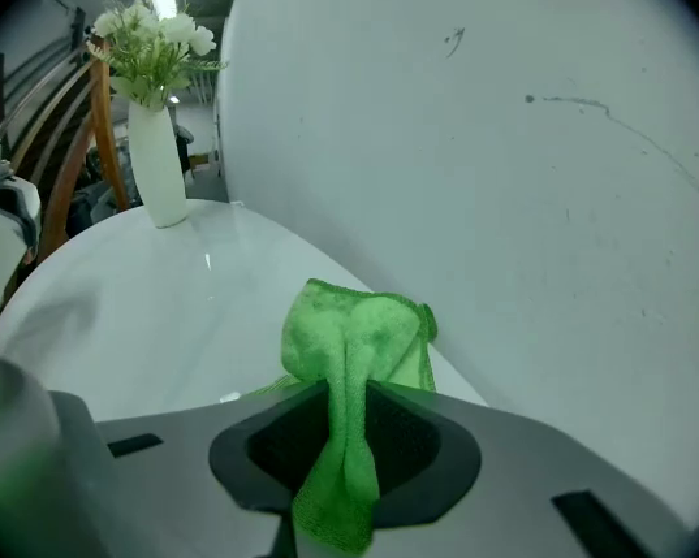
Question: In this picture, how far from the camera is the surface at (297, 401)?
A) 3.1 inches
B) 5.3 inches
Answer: A

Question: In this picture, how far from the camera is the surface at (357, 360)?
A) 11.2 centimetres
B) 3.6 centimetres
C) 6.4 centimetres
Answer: A

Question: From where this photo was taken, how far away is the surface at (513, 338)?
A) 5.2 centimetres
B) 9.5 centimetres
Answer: B

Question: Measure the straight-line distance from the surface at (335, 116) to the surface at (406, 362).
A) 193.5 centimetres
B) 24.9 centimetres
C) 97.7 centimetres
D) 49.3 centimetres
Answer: B

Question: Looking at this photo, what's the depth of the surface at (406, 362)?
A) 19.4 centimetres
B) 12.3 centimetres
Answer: B

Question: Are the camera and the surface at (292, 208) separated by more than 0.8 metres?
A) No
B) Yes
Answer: A

